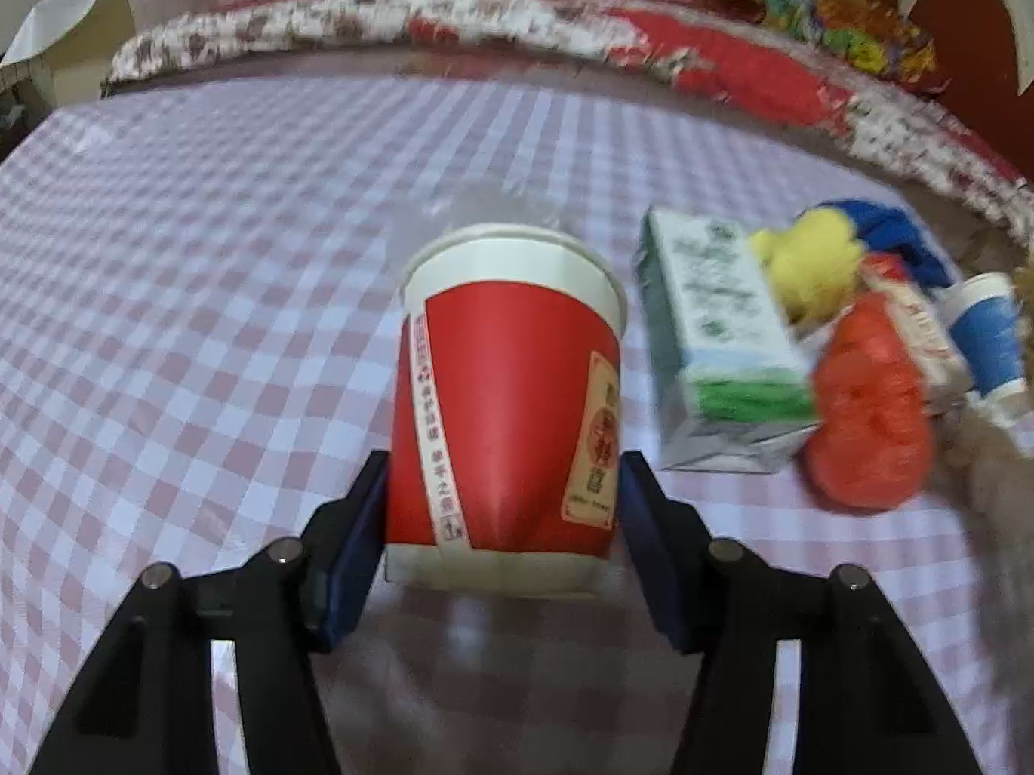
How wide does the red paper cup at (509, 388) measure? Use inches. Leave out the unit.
2.2
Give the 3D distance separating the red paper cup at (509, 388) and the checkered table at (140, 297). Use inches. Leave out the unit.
9.5
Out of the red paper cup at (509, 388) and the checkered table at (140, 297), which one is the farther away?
checkered table
